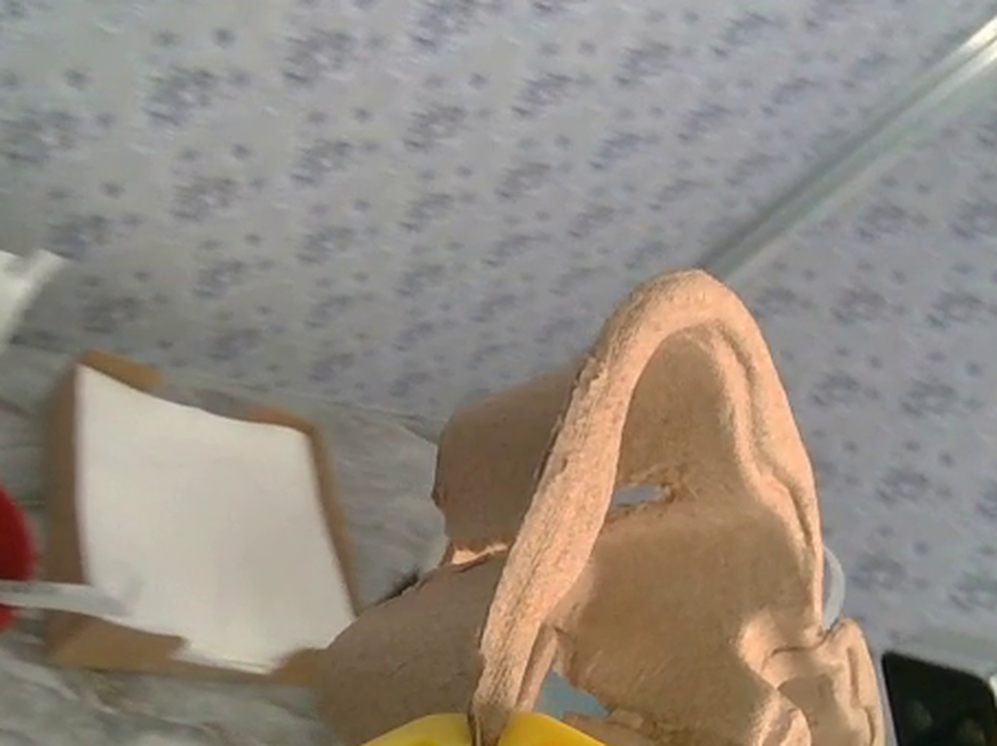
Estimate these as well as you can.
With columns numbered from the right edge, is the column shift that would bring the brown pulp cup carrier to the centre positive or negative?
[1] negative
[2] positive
[2] positive
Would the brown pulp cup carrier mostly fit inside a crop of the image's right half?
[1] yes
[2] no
[1] yes
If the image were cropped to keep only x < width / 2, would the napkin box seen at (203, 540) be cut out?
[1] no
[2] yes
[1] no
